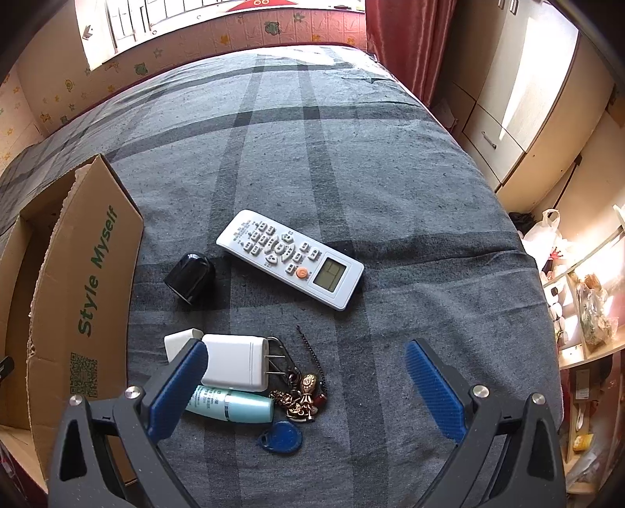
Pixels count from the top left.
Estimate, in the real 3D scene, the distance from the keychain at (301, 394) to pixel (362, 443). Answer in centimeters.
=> 6.3
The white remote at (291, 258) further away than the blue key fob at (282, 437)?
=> yep
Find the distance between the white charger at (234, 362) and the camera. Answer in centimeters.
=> 16.0
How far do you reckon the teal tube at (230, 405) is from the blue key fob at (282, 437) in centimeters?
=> 4.6
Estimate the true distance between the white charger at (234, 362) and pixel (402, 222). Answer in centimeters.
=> 20.4
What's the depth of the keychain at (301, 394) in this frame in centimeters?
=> 16.8
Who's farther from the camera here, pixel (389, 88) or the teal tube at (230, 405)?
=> pixel (389, 88)
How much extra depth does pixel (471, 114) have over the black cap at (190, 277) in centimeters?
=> 55.5
